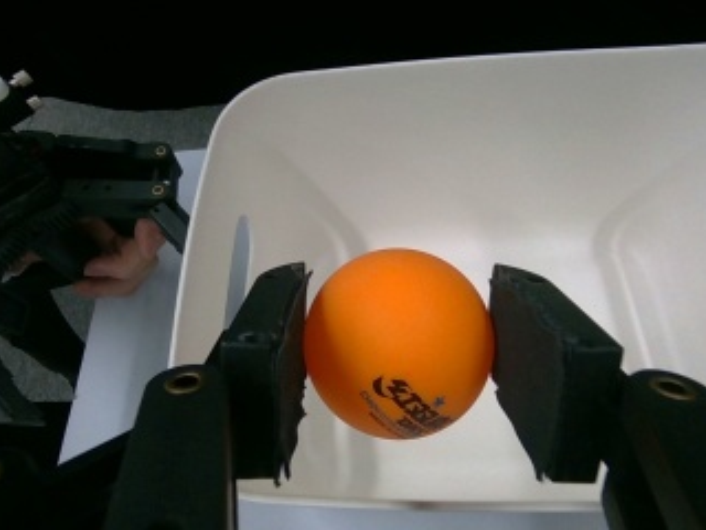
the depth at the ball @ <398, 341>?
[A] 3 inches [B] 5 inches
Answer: A
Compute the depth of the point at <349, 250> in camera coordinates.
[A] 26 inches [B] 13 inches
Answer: B
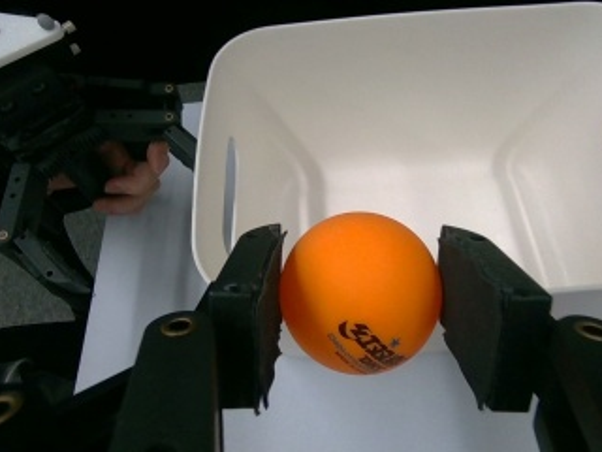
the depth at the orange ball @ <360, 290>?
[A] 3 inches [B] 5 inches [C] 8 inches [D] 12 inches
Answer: A
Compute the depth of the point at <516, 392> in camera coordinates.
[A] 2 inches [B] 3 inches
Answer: B
